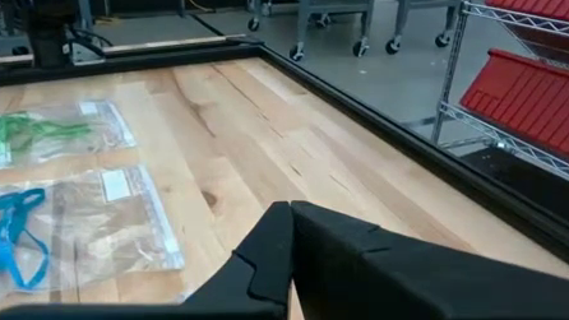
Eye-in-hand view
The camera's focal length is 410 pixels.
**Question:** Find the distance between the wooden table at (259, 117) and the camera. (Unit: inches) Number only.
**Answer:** 21.1

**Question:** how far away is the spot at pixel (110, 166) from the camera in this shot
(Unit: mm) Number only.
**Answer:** 417

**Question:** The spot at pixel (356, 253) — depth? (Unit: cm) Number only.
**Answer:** 7.1

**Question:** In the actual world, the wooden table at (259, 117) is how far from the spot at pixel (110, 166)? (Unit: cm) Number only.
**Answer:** 20.0

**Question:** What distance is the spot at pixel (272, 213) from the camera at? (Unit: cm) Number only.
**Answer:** 9.5

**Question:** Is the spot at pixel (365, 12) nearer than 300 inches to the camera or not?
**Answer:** yep

